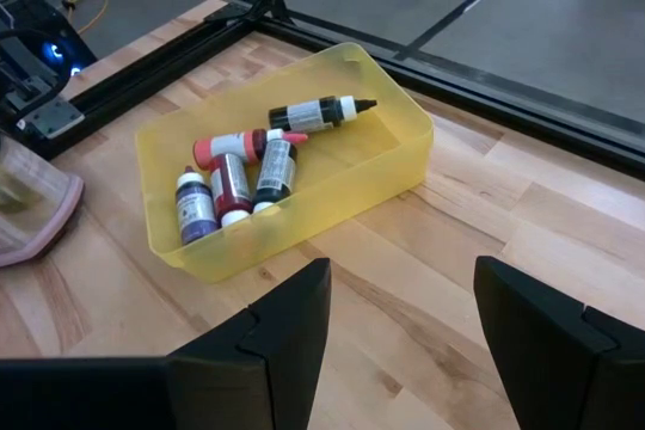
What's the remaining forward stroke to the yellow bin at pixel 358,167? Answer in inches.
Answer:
8.6 inches or so.
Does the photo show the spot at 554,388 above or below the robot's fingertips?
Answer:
In the photo, the spot at 554,388 is below the robot's fingertips.
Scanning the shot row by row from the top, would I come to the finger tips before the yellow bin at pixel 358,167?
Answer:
Nope.
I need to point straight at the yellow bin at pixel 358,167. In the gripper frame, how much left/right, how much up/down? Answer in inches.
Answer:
Move 0.9 inches to the left and 0.9 inches down.
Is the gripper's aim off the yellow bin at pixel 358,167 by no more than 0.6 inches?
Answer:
nope
